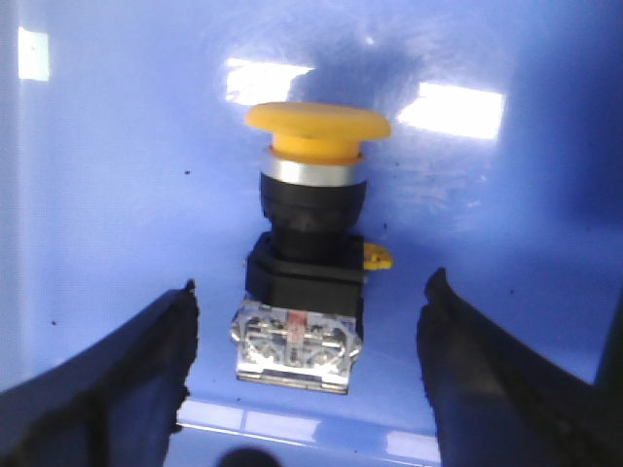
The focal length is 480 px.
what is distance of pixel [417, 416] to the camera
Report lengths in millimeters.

167 mm

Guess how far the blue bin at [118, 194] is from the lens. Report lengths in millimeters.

160 mm

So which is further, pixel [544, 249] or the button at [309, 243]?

Pixel [544, 249]

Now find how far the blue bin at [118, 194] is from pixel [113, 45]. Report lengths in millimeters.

47 mm

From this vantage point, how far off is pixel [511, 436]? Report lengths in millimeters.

75 mm

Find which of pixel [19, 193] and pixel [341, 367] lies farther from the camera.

Pixel [19, 193]

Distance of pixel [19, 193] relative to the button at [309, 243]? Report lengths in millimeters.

105 mm

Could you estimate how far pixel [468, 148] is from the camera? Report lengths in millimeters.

144 mm

